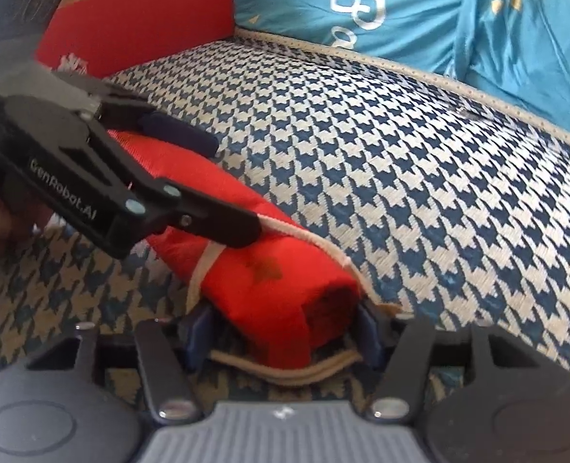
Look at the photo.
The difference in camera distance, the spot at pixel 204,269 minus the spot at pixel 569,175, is -82 millimeters.
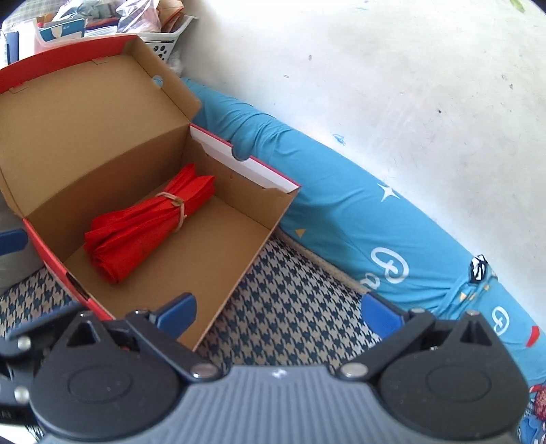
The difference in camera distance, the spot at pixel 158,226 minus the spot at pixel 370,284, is -131 millimeters.
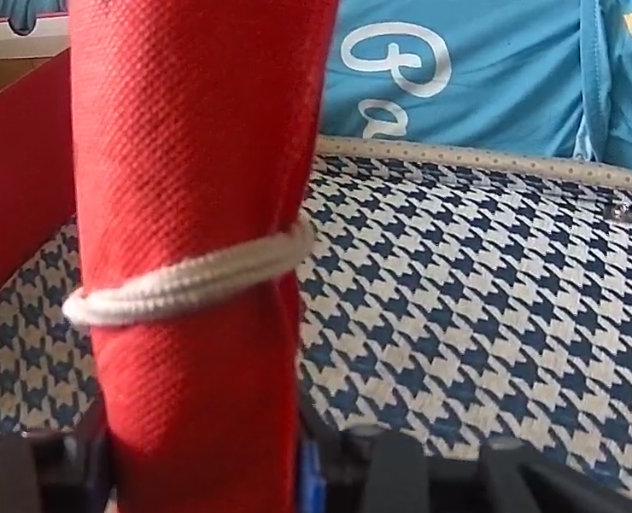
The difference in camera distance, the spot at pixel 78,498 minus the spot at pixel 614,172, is -302 millimeters.
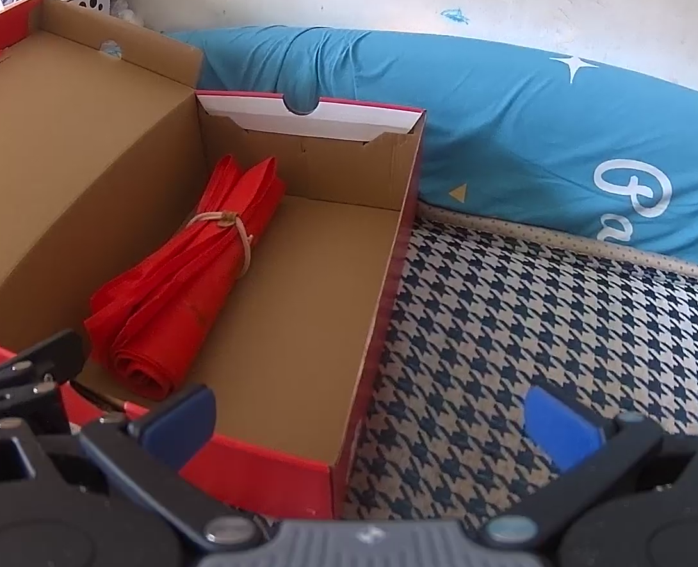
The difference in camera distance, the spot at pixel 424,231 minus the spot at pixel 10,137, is 157 millimeters.
